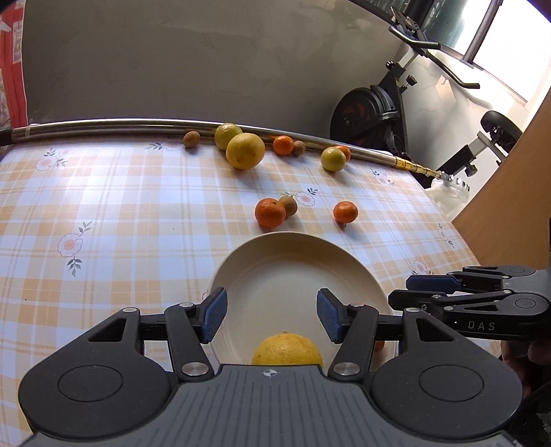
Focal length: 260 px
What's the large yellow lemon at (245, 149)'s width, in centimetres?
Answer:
approximately 5.7cm
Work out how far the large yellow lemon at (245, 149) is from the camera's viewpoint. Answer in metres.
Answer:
approximately 0.349m
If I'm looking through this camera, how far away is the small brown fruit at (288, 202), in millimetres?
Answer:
approximately 332mm
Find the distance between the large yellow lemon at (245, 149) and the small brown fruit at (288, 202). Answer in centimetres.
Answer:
approximately 9.8cm
